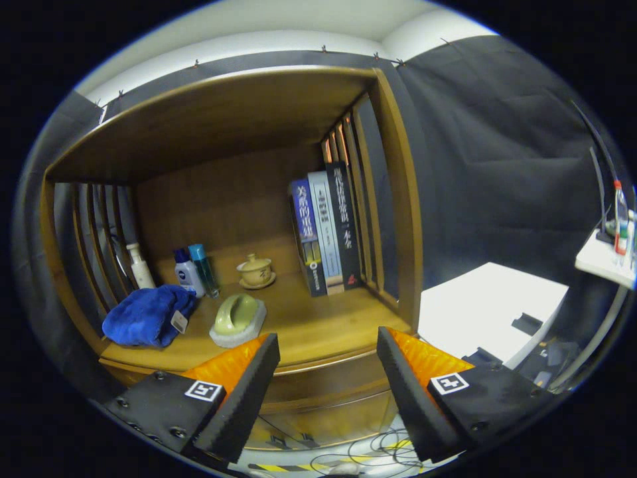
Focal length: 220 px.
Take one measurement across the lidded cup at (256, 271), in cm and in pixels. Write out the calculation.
Physical size ≈ 8.3 cm
Edge pixels: (240, 276), (273, 266)
Size in the image = √((273 - 240)² + (276 - 266)²) = 34 px
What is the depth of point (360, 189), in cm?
35.6
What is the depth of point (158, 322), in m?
0.259
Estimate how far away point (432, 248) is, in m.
1.079
